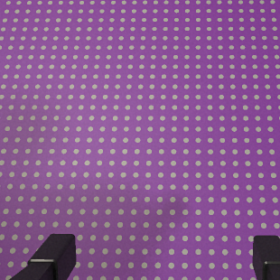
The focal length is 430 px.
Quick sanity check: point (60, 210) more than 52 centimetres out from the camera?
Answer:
no
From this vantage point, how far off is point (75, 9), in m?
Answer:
0.334 metres
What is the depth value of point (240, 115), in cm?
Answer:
28.6 centimetres
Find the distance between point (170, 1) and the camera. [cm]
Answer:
32.8 centimetres
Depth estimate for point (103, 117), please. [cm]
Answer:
29.7 centimetres
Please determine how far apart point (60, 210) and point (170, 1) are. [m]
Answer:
0.174 metres
